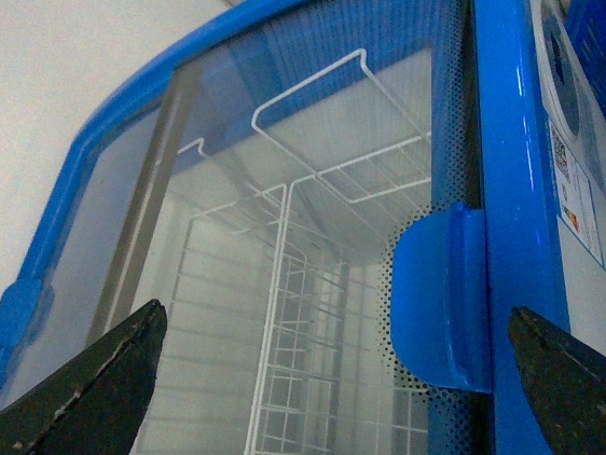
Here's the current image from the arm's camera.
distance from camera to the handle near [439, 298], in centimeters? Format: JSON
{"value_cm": 17.6}

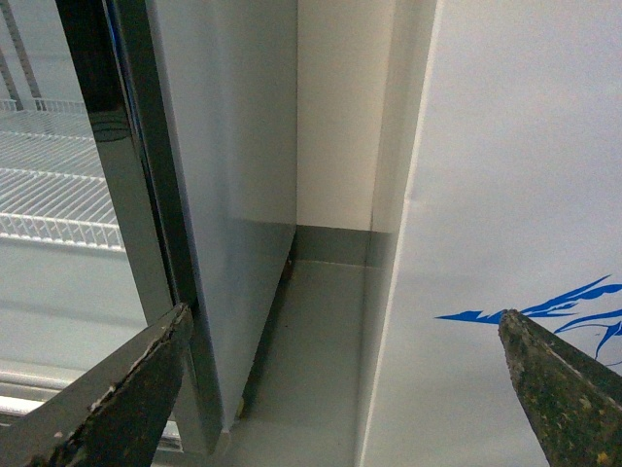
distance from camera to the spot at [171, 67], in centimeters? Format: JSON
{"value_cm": 26.7}

